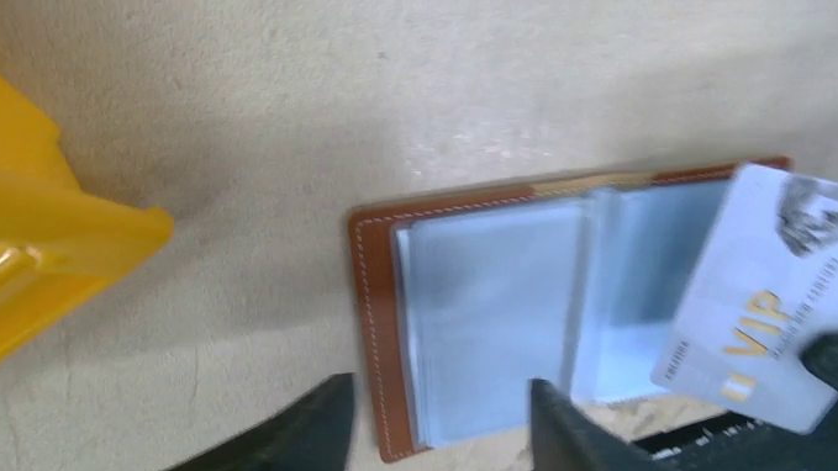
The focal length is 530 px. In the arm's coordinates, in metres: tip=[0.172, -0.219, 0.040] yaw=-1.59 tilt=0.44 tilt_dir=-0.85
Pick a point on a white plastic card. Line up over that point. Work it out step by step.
White plastic card: pixel (800, 289)
Going straight down, the gripper lands at: (413, 331)
Offset right in the picture ≈ 0.104 m
Offset up in the picture ≈ 0.022 m
Picture right, in the arm's axes = (cos(yaw), sin(yaw)) = (cos(-1.59), sin(-1.59)) = (-0.019, -1.000)
Picture up, in the arm's axes = (-sin(yaw), cos(yaw)) = (1.000, -0.019)
Move = offset right × picture right + offset up × picture up = 0.104 × (-0.019, -1.000) + 0.022 × (1.000, -0.019) = (0.020, -0.104) m
New position = tip + move = (0.172, -0.219) + (0.020, -0.104) = (0.192, -0.323) m
Distance to move = √(0.020² + (-0.104)²) = 0.106 m
Lined up to begin with (within 0.02 m)? 0.106 ≥ 0.02, so no
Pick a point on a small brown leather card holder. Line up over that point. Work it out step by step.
Small brown leather card holder: pixel (493, 321)
Going straight down, the gripper lands at: (413, 331)
Offset right in the picture ≈ 0.027 m
Offset up in the picture ≈ -0.001 m
Picture right, in the arm's axes = (cos(yaw), sin(yaw)) = (cos(-1.59), sin(-1.59)) = (-0.019, -1.000)
Picture up, in the arm's axes = (-sin(yaw), cos(yaw)) = (1.000, -0.019)
Move = offset right × picture right + offset up × picture up = 0.027 × (-0.019, -1.000) + (-0.001) × (1.000, -0.019) = (-0.002, -0.027) m
New position = tip + move = (0.172, -0.219) + (-0.002, -0.027) = (0.170, -0.246) m
Distance to move = √((-0.002)² + (-0.027)²) = 0.027 m
Lined up to begin with (within 0.02 m)? 0.027 ≥ 0.02, so no
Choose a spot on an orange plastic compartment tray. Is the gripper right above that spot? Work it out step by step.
Orange plastic compartment tray: pixel (25, 233)
Going straight down, the gripper lands at: (413, 331)
Offset right in the picture ≈ -0.070 m
Offset up in the picture ≈ 0.065 m
Picture right, in the arm's axes = (cos(yaw), sin(yaw)) = (cos(-1.59), sin(-1.59)) = (-0.019, -1.000)
Picture up, in the arm's axes = (-sin(yaw), cos(yaw)) = (1.000, -0.019)
Move = offset right × picture right + offset up × picture up = -0.070 × (-0.019, -1.000) + 0.065 × (1.000, -0.019) = (0.066, 0.069) m
New position = tip + move = (0.172, -0.219) + (0.066, 0.069) = (0.238, -0.150) m
Distance to move = √(0.066² + 0.069²) = 0.095 m
Lined up (within 0.02 m)? 0.095 ≥ 0.02, so no
